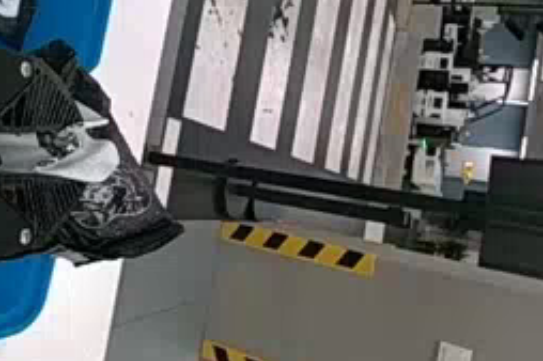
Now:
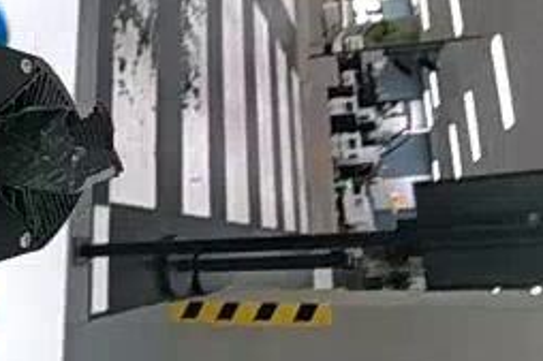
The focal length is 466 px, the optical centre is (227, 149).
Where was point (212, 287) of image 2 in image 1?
[265, 216]
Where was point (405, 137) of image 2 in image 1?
[498, 106]
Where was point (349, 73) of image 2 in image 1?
[452, 27]
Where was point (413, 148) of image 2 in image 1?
[504, 119]
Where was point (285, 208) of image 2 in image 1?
[351, 155]
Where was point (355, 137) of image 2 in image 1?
[442, 97]
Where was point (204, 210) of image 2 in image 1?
[270, 142]
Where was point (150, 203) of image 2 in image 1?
[221, 125]
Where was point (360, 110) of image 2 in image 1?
[454, 68]
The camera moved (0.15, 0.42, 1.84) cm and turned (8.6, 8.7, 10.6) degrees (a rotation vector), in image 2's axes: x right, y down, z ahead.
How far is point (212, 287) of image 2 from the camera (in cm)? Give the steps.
Match in image 1: (265, 216)
Lens distortion: small
Corrected for the turn = (265, 216) rotated by (-8.6, -8.7, -10.6) degrees = (213, 287)
Disparity in x = 213 - 212 = 1 px, too small to triangulate
Estimated depth: about 283.2 cm
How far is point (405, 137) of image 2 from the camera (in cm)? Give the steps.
Match in image 1: (498, 106)
Lens distortion: small
Corrected for the turn = (498, 106) rotated by (-8.6, -8.7, -10.6) degrees = (404, 137)
Disparity in x = 404 - 405 = -1 px, too small to triangulate
Estimated depth: about 1035.8 cm
